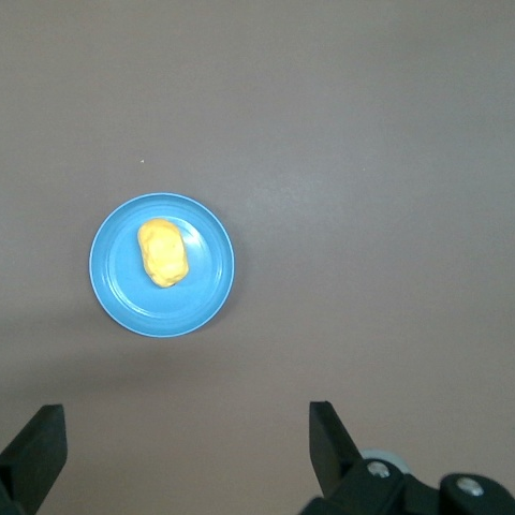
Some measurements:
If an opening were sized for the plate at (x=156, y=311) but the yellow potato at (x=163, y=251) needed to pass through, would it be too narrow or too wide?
too wide
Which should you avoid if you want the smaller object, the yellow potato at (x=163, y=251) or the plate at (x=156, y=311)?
the plate
